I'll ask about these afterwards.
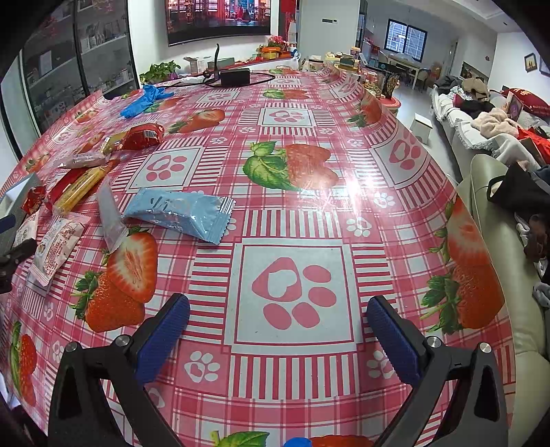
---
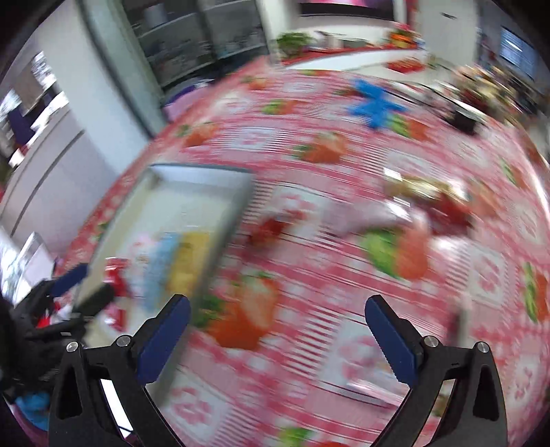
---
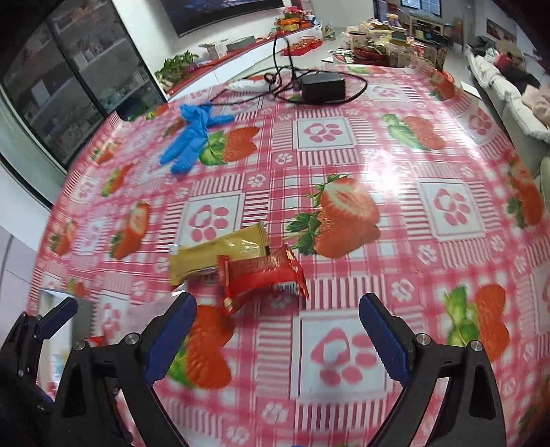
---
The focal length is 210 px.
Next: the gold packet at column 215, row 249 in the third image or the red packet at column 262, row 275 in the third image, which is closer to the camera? The red packet.
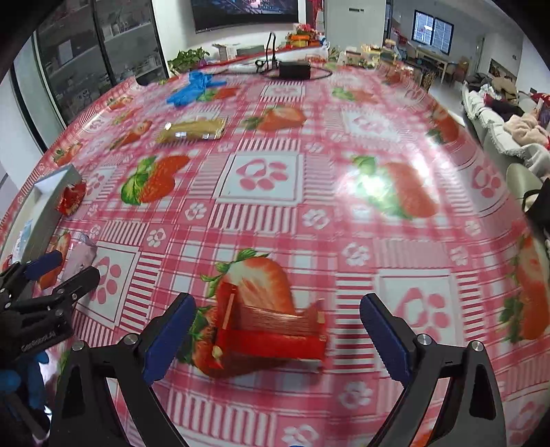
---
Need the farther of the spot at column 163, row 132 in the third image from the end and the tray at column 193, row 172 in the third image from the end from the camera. The spot at column 163, row 132 in the third image from the end, by depth.
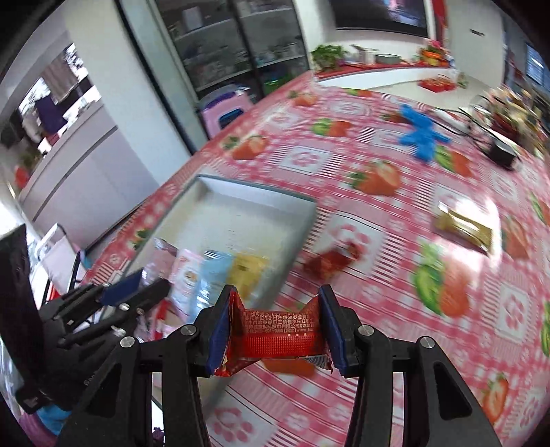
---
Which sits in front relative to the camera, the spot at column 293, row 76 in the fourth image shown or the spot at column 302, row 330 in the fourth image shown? Pretty sure it's the spot at column 302, row 330 in the fourth image shown.
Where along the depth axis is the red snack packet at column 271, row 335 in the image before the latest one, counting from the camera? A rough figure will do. Approximately 4 inches.
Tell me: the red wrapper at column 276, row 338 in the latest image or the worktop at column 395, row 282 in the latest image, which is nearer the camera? It's the red wrapper.
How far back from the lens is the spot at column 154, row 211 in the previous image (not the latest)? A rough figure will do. Approximately 7 inches.
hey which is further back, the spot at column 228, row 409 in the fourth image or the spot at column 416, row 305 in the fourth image The spot at column 416, row 305 in the fourth image is more distant.
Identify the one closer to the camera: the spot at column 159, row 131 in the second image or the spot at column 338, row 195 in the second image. Going with the spot at column 338, row 195 in the second image.
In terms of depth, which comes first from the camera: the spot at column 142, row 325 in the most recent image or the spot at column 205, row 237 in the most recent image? The spot at column 142, row 325 in the most recent image, I think.
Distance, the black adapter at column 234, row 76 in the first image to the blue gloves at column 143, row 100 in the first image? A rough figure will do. Around 8 inches, point to point.
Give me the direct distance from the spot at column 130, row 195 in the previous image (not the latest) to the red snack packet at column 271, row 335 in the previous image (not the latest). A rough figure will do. It's about 8 inches.
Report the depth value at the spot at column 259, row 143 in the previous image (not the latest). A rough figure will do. Somewhere near 8 inches.
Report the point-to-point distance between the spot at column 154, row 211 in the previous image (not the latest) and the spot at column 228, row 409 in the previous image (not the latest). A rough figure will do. Best guess: 7 inches.
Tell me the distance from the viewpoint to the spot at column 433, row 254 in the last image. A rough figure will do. 8 inches, roughly.
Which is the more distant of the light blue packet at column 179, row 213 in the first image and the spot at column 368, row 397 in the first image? The light blue packet at column 179, row 213 in the first image sits farther back.
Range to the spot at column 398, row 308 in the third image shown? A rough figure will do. About 5 inches.
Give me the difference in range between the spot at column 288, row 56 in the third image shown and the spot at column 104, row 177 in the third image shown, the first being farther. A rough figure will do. It's 55 inches deeper.
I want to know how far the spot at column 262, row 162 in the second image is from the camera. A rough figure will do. 11 inches from the camera.
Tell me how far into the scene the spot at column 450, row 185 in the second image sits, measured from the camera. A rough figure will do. 8 inches.
